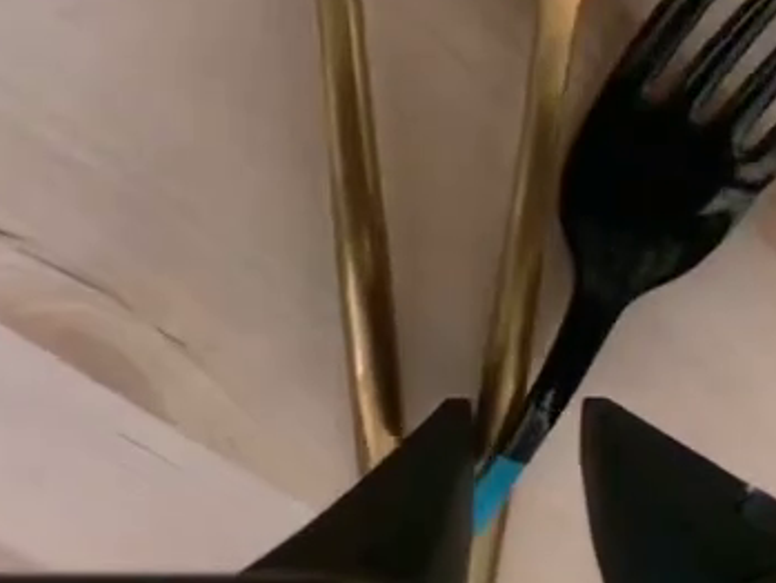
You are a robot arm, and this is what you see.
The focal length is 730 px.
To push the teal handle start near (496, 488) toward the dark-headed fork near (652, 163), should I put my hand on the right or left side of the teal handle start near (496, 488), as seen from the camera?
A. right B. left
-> B.
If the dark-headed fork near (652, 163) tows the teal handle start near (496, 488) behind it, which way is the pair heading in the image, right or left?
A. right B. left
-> A.
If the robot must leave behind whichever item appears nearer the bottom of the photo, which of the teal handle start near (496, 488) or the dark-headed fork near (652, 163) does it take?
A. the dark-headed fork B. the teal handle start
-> A.
